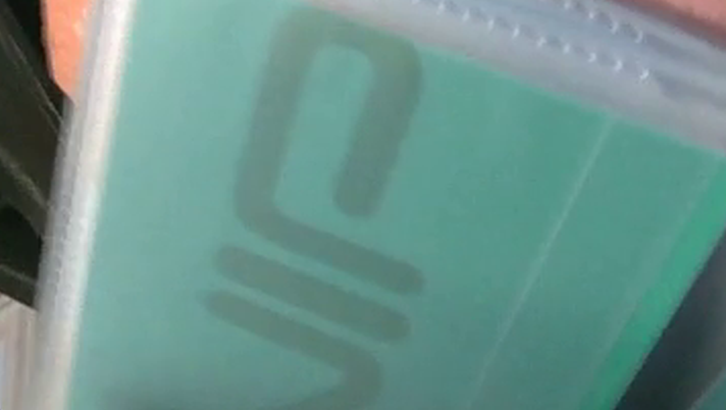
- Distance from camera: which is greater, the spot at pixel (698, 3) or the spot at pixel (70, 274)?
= spot at pixel (70, 274)
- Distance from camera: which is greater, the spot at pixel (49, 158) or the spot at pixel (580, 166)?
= spot at pixel (49, 158)
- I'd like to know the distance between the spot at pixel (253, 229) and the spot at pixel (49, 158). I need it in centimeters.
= 3.9
